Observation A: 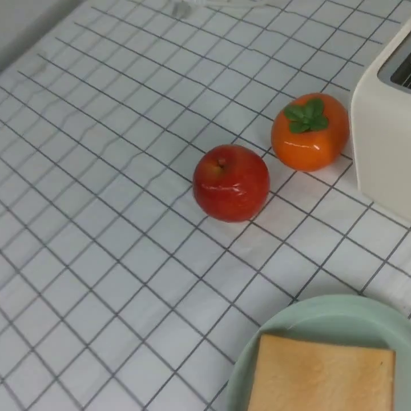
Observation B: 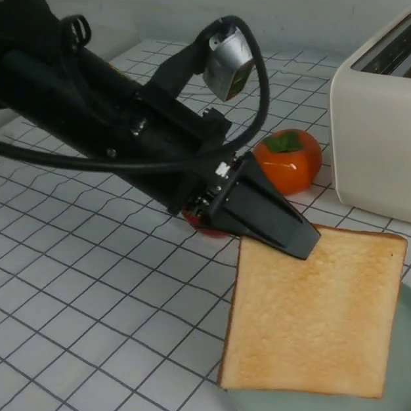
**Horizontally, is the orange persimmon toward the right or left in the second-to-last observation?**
right

